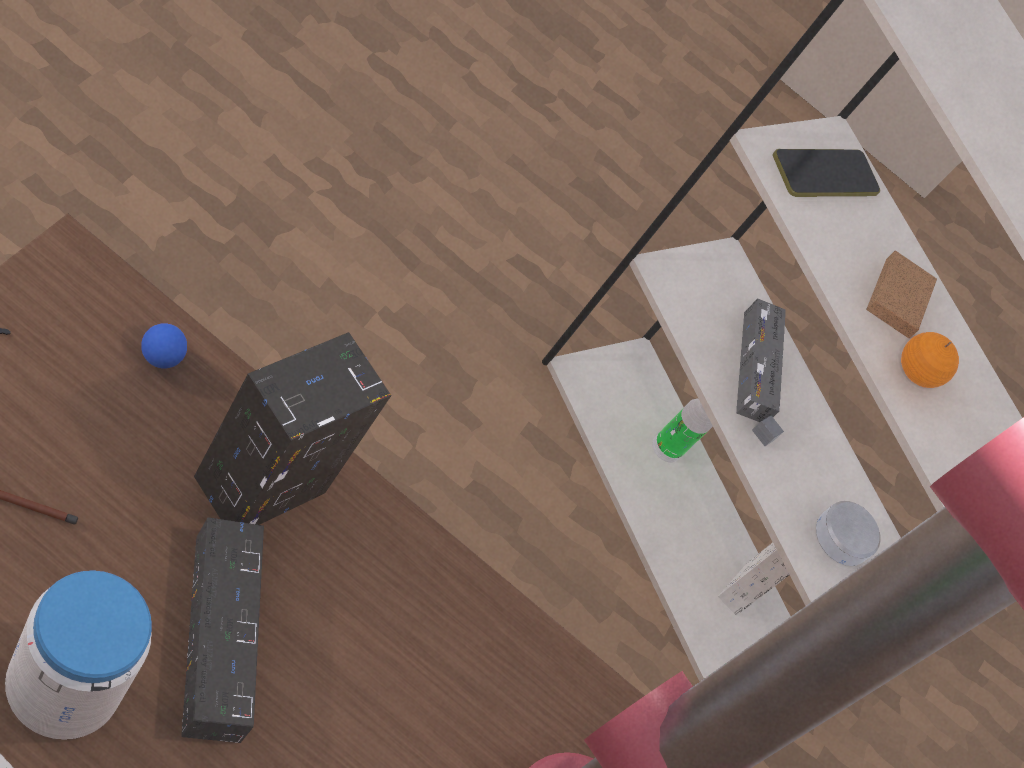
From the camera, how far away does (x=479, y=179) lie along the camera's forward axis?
268.6 cm

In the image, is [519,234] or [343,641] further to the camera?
[519,234]

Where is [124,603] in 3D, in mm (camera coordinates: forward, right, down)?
(1167, -281, 159)

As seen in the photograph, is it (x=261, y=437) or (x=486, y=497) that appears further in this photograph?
(x=486, y=497)

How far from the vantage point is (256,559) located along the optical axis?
1.329 metres

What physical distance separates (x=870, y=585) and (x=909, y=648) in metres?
0.045

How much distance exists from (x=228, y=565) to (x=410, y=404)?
43.19 inches

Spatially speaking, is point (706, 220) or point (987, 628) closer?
point (987, 628)

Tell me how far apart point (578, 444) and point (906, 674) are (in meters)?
0.630

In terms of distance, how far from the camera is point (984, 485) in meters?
0.915

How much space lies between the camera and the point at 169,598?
132.6cm

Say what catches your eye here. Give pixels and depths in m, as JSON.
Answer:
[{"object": "ball", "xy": [164, 345], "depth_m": 1.401}]

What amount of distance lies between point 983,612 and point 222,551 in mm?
630

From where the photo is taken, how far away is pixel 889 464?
273.1 centimetres

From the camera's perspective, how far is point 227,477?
134.1 centimetres

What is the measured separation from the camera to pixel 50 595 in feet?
3.766

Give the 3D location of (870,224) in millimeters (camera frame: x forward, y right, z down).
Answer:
(2093, 467, -208)

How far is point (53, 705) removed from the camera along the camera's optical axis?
1.173 meters
